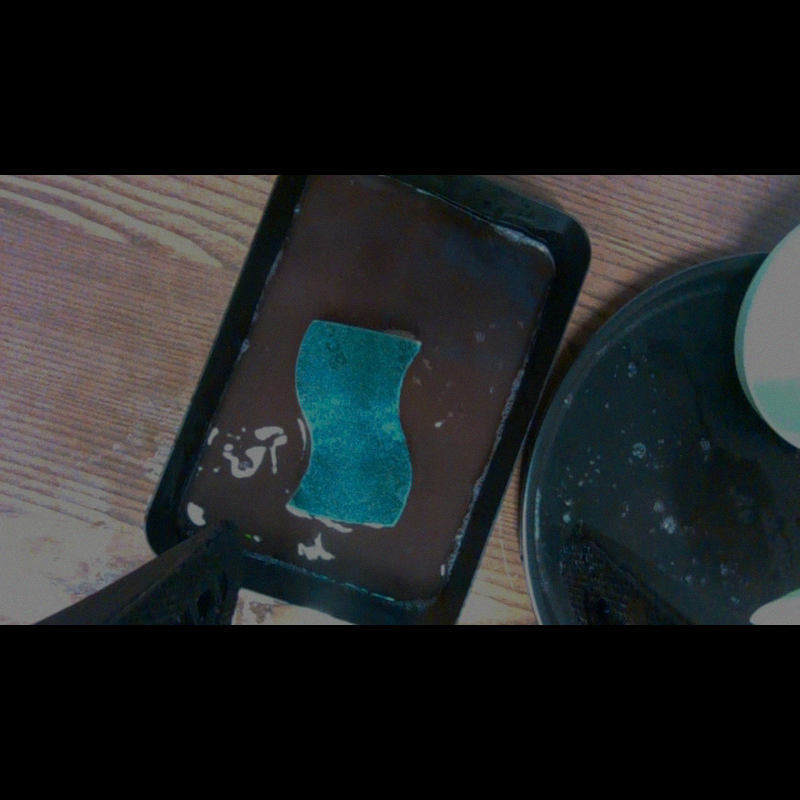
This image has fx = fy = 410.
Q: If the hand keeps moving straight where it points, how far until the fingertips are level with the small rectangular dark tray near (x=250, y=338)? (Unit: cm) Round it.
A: 18
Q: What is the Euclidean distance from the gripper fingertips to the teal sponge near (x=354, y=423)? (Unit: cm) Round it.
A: 17
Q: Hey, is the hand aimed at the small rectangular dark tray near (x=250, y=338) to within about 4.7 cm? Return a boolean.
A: False
